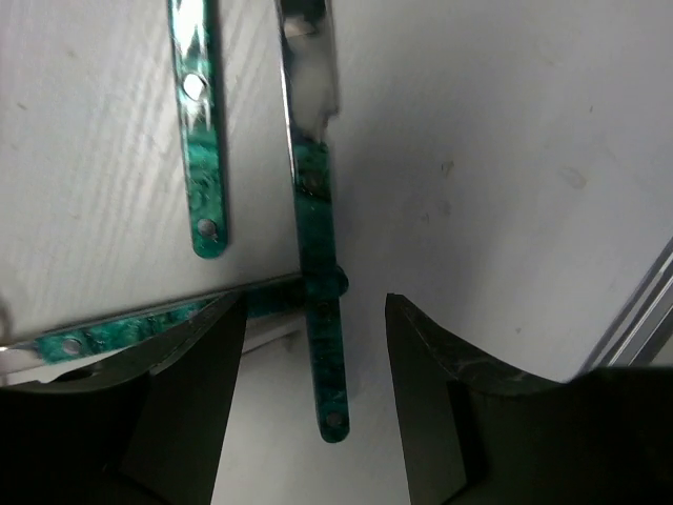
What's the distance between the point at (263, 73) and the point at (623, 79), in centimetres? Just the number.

13.1

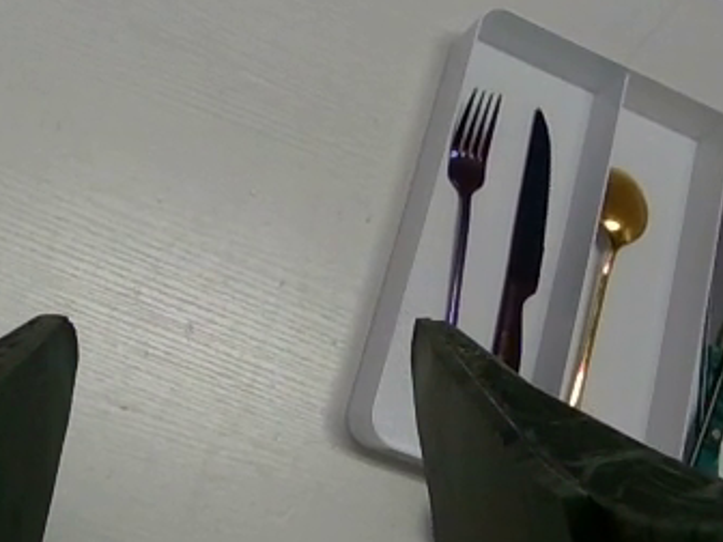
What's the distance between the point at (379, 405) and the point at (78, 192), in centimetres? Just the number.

19.6

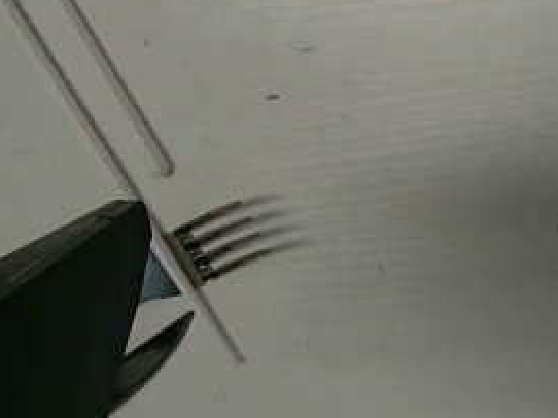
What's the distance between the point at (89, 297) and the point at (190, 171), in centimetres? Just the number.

18.4

